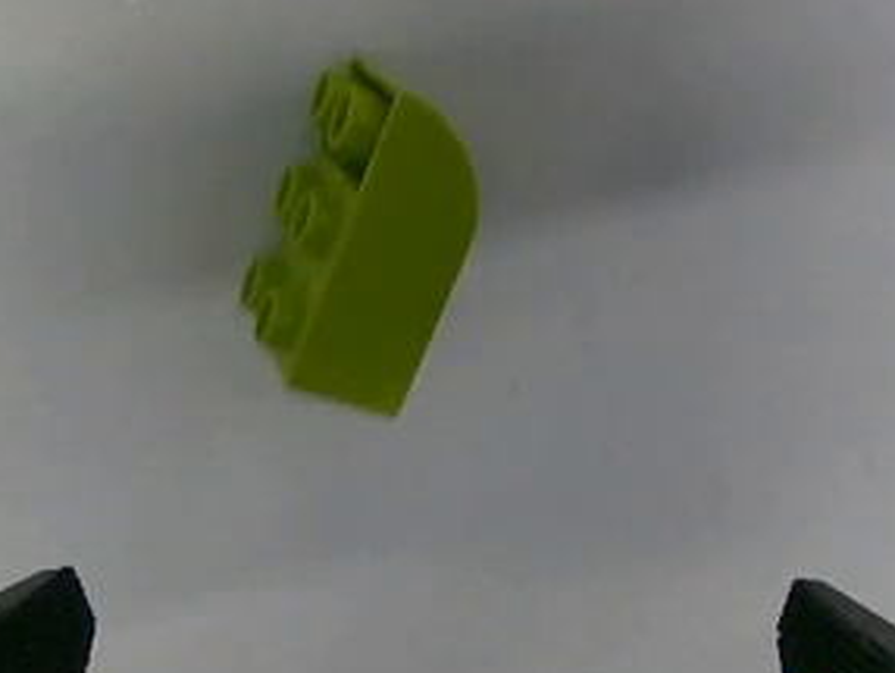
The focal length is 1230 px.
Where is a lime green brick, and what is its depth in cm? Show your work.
Pixel: (373, 214)
Opposite edges: (308, 389), (418, 99)
Size in pixels = sqrt((418 - 308)**2 + (389 - 99)**2) = 310 px
Physical size ~ 4.6 cm
Distance from the camera = focal length * physical size / size in pixels = 1230 * 4.6 / 310 = 18.3 cm
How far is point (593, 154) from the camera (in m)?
0.213
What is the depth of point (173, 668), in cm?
23.6
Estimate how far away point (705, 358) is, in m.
0.240
